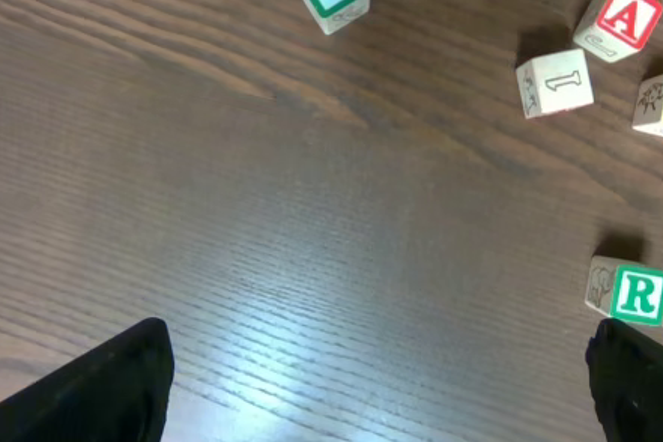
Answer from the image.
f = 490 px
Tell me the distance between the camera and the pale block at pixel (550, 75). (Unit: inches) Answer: 10.2
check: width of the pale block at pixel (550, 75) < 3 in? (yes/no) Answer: Yes.
